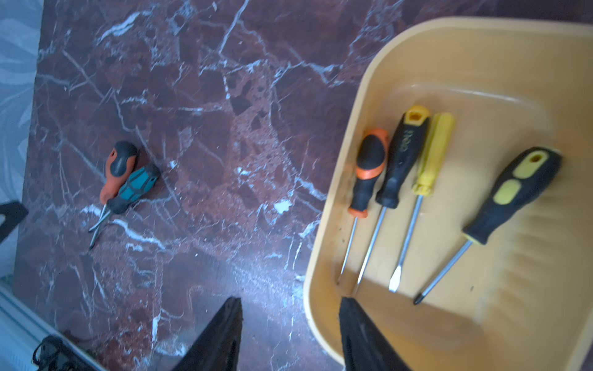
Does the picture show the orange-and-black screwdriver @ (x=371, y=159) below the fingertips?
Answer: No.
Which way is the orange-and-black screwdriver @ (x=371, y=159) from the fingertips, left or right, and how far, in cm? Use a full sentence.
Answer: The left/right displacement of the orange-and-black screwdriver @ (x=371, y=159) relative to the tool tip is 7 centimeters to the right.
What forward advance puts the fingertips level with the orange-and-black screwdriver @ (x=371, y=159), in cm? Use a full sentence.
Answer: The approach depth from the fingertips to the orange-and-black screwdriver @ (x=371, y=159) is about 12 centimeters.
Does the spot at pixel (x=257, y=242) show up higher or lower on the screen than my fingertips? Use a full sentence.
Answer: In the 2D image, the spot at pixel (x=257, y=242) appears higher than the fingertips.
